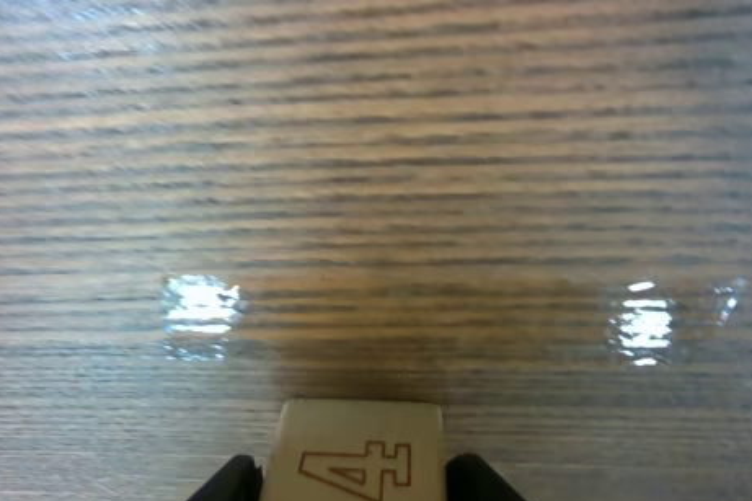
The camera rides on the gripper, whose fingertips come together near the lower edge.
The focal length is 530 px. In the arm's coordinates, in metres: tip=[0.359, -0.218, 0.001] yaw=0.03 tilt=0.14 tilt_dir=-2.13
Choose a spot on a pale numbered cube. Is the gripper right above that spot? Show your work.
Pale numbered cube: pixel (356, 480)
Where the gripper would land: (361, 433)
Gap right in the image ≈ 0.001 m
Gap up in the image ≈ 0.010 m (as if seen from straight overhead; perspective puts the point's pixel below the landing spot)
Image right, in the arm's axes = (cos(yaw), sin(yaw)) = (cos(0.03), sin(0.03)) = (1.000, 0.030)
Image up, in the arm's axes = (-sin(yaw), cos(yaw)) = (-0.030, 1.000)
Move = gap right * image right + gap up * image up = 0.001 * (1.000, 0.030) + 0.010 * (-0.030, 1.000) = (0.001, 0.010) m
Target = tip + move = (0.359, -0.218) + (0.001, 0.010) = (0.360, -0.208) m
Distance to move = sqrt(0.001^2 + 0.010^2) = 0.010 m
Lined up (within 0.02 m)? 0.010 < 0.02, so yes
